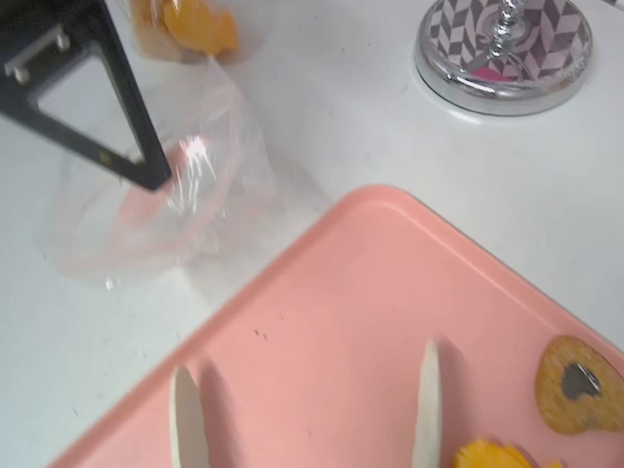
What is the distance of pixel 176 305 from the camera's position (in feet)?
0.884

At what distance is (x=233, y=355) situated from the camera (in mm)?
244

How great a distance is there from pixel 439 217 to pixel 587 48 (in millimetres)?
218

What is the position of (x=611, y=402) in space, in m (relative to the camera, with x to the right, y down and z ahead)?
(0.162, 0.085, 0.204)

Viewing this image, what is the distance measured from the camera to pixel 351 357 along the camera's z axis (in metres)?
0.237

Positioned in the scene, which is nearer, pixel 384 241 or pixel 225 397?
pixel 225 397

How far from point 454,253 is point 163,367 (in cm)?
20.3

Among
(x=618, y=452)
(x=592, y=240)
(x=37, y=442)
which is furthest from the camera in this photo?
(x=592, y=240)

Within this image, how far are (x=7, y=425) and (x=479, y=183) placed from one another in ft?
1.177

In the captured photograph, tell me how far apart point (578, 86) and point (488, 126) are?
0.299 ft

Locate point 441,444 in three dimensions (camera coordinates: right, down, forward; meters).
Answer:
(0.071, 0.107, 0.204)

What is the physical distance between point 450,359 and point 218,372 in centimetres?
14.3

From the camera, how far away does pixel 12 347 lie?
0.263 meters

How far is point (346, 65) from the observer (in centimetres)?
39.9

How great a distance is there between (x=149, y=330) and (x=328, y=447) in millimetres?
138

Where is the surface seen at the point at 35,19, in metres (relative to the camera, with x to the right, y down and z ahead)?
(-0.112, -0.080, 0.172)

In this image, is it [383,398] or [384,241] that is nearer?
[383,398]

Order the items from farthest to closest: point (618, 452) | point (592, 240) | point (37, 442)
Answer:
point (592, 240) → point (37, 442) → point (618, 452)

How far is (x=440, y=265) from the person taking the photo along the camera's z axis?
26.9 cm

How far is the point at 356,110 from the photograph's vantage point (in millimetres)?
365

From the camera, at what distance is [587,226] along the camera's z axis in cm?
28.5

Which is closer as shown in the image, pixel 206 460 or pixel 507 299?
pixel 206 460

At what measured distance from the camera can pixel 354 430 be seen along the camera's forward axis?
0.213m
